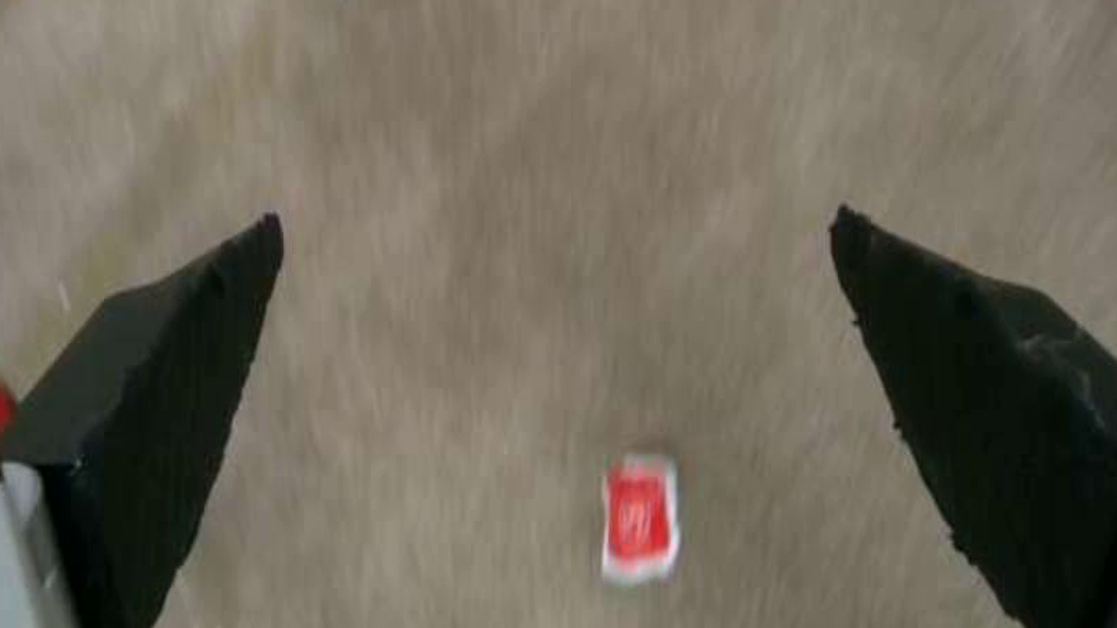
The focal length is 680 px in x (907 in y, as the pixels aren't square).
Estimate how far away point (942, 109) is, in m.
0.360
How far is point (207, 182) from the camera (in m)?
0.541
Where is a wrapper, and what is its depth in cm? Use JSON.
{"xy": [641, 517], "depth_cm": 37.3}
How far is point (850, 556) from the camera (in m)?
0.341
